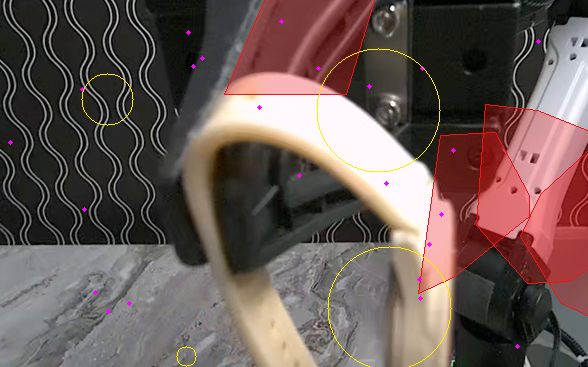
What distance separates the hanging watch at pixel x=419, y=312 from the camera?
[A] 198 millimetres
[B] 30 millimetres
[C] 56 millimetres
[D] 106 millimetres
C

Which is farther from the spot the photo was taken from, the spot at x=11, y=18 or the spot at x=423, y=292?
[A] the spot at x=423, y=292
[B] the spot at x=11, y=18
B

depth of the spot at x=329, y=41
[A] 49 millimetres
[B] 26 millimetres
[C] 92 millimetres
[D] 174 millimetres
C

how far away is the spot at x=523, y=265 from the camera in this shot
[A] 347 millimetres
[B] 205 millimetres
A

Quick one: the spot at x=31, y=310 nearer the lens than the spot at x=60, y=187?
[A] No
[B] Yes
B

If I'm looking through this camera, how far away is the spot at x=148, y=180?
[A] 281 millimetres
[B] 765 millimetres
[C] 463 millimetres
B

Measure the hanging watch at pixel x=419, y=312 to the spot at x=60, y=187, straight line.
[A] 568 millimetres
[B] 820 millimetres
B

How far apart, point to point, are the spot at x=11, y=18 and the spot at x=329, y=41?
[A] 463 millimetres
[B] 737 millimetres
B

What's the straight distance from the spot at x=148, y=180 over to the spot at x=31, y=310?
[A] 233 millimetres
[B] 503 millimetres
A

